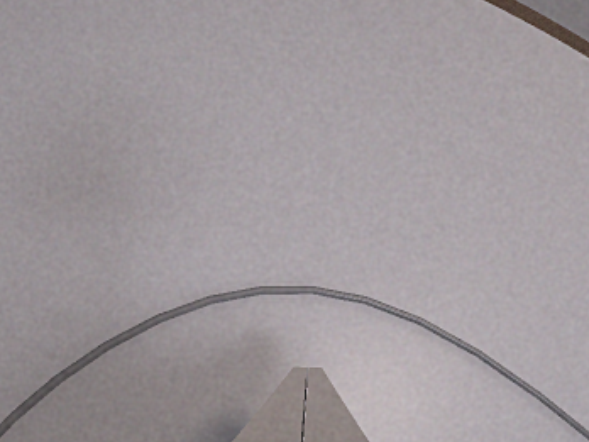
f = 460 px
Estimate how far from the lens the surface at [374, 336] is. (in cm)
20.4

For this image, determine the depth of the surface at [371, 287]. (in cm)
22.0

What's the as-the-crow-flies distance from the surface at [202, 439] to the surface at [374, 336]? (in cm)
9.0

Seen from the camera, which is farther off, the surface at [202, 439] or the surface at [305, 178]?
surface at [305, 178]

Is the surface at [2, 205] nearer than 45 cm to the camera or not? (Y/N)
Y

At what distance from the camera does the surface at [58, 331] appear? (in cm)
16.6

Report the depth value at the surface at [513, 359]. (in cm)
21.3

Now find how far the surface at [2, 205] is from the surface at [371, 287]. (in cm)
18.5

